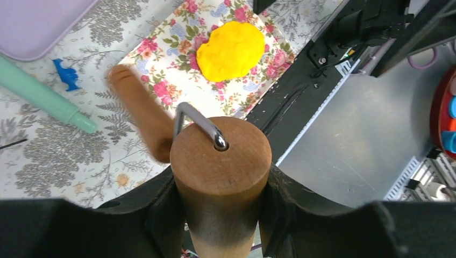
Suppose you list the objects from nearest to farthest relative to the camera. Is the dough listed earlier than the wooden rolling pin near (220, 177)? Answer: No
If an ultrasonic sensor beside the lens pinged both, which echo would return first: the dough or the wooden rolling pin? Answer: The wooden rolling pin
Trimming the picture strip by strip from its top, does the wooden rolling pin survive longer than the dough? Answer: Yes
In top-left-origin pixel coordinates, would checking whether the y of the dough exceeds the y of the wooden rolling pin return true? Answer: No
